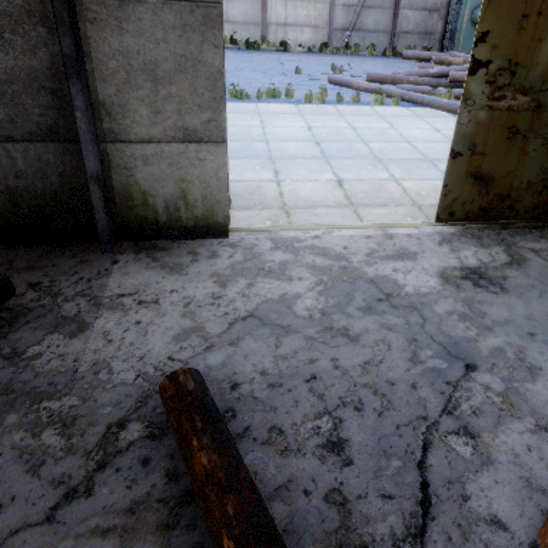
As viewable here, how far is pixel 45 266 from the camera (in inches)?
198

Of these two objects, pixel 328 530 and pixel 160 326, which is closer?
pixel 328 530

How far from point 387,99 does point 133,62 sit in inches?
381

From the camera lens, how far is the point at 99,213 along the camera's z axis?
497cm

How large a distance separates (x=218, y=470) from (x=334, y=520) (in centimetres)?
77

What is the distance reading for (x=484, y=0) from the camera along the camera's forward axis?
446cm

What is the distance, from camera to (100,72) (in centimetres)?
442

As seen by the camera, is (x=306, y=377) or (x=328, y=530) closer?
(x=328, y=530)

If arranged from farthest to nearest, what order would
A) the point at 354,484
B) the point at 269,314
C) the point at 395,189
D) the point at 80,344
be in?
the point at 395,189, the point at 269,314, the point at 80,344, the point at 354,484

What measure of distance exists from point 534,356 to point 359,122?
7725 millimetres

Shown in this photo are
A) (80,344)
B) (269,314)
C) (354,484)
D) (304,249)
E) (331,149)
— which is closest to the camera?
(354,484)

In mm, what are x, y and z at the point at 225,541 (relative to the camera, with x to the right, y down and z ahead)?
(-227, 1351, 2476)

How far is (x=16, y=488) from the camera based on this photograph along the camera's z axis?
3050 mm

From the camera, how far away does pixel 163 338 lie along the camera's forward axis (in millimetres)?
4137

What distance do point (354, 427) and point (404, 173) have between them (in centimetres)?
551

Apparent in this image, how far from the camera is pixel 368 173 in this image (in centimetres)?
769

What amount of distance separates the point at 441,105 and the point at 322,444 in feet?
35.0

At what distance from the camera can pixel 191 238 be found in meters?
5.52

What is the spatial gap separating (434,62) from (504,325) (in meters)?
12.6

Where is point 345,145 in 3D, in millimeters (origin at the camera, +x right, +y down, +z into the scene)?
(1473, -2611, 8919)

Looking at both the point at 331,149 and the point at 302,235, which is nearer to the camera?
the point at 302,235

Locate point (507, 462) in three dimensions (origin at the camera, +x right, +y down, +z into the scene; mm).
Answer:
(1624, 1292, 3102)

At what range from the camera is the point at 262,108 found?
11035mm
